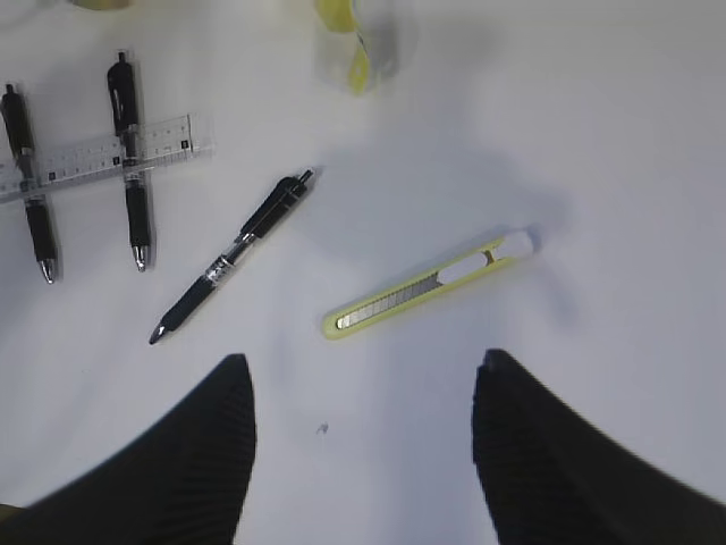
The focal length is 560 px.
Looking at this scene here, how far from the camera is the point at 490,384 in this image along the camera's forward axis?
0.104m

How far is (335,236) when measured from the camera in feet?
1.092

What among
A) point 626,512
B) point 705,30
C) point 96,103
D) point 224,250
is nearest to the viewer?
point 626,512

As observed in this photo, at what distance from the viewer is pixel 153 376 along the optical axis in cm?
35.7

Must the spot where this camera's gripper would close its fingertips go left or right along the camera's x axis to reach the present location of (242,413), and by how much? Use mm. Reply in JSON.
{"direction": "left", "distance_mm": 22}

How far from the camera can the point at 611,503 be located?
0.067 m

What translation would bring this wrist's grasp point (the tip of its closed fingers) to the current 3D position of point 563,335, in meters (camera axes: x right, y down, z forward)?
(0.106, 0.020, 0.174)

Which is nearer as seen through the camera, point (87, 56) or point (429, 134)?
point (429, 134)

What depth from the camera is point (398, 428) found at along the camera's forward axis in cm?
31.3

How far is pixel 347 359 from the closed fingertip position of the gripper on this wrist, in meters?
0.207

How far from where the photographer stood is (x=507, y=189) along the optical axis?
1.012 ft

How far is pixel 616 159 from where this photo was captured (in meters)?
0.295

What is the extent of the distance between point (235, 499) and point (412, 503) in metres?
0.230

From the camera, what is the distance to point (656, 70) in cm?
29.4

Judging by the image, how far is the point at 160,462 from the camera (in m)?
0.077

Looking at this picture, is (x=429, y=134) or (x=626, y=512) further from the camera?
(x=429, y=134)

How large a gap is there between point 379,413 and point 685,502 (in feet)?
0.853

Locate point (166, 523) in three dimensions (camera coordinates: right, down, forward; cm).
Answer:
(-2.5, 3.4, 7.0)

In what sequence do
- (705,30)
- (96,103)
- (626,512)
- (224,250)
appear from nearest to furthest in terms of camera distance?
(626,512) < (705,30) < (224,250) < (96,103)

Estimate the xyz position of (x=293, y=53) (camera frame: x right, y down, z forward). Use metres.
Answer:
(-0.045, -0.123, 0.350)

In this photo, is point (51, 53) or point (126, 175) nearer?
point (126, 175)

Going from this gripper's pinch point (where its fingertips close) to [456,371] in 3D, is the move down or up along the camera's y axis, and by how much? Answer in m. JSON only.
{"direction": "down", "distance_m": 0.042}

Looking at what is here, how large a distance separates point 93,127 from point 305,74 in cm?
15.6

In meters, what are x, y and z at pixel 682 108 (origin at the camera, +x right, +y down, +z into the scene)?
(0.163, -0.073, 0.289)

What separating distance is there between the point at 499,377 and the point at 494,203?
0.219 meters

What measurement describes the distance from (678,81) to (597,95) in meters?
0.040

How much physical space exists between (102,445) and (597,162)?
1.134 ft
